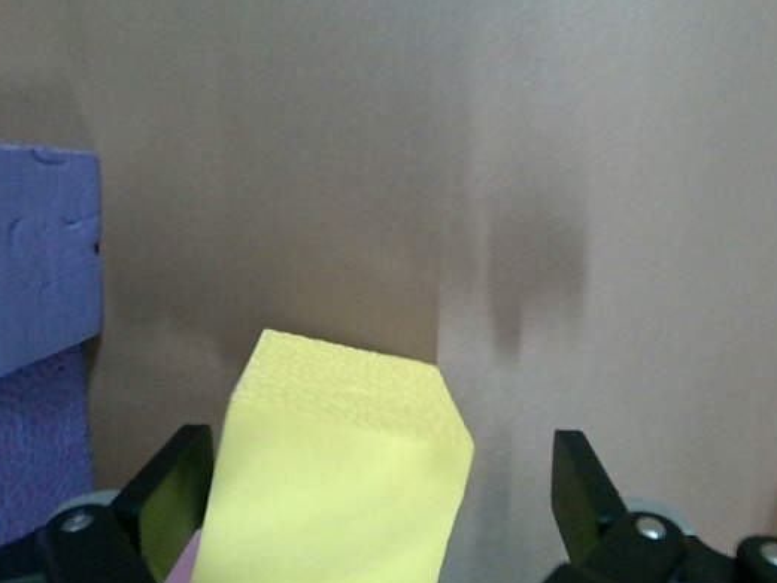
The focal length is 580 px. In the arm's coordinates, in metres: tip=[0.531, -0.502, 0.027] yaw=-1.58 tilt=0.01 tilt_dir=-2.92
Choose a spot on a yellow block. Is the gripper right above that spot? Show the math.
Yellow block: at (342, 473)
Going straight down, the gripper lands at: (384, 458)
Gap right in the image: about -0.006 m
Gap up in the image: about 0.014 m (measured in the arm's xy plane; from this camera angle, the point appears below the landing spot)
Image right, in the arm's axes = (cos(yaw), sin(yaw)) = (cos(-1.58), sin(-1.58)) = (-0.009, -1.000)
Image up, in the arm's axes = (-sin(yaw), cos(yaw)) = (1.000, -0.009)
Move = gap right * image right + gap up * image up = -0.006 * (-0.009, -1.000) + 0.014 * (1.000, -0.009) = (0.014, 0.006) m
Goal = tip + move = (0.531, -0.502) + (0.014, 0.006) = (0.545, -0.496) m
Distance to move = sqrt(0.014^2 + 0.006^2) = 0.015 m
Lined up (within 0.02 m)? 0.015 < 0.02, so yes
